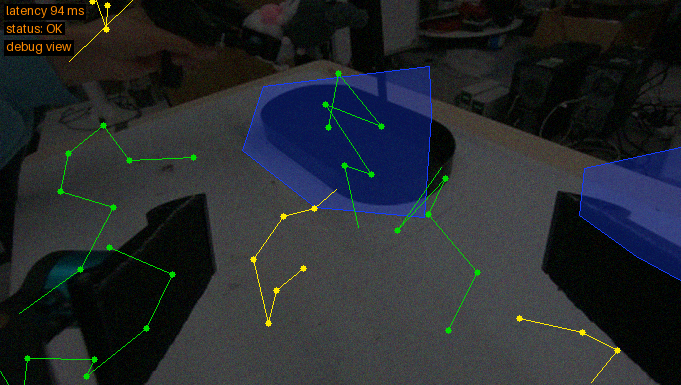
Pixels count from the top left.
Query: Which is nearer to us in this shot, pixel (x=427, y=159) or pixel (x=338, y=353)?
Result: The closer one is pixel (x=338, y=353).
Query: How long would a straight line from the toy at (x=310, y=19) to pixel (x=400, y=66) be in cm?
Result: Just about 233.6 cm.
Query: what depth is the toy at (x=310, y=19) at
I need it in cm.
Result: Roughly 37.2 cm.
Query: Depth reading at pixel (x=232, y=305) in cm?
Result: Looks like 28.0 cm.
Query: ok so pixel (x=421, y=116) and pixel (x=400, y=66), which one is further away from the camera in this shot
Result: Pixel (x=400, y=66) is farther.
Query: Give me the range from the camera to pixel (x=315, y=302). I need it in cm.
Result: I'd estimate 27.6 cm.
